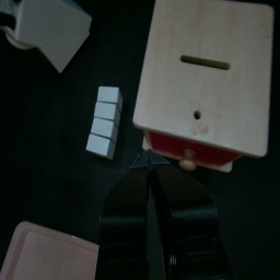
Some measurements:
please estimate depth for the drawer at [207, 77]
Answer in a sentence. The distance between the lens and the drawer at [207, 77] is 0.206 m.
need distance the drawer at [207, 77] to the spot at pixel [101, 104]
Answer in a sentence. Between the drawer at [207, 77] and the spot at pixel [101, 104], the distance is 0.180 m.
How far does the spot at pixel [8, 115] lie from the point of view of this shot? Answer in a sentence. The depth at the spot at pixel [8, 115] is 0.363 m.
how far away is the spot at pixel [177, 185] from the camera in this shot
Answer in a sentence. The spot at pixel [177, 185] sits 0.091 m from the camera.
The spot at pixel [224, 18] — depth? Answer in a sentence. From the lens, the spot at pixel [224, 18] is about 0.217 m away.
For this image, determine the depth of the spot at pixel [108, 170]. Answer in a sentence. The spot at pixel [108, 170] is at a depth of 0.312 m.
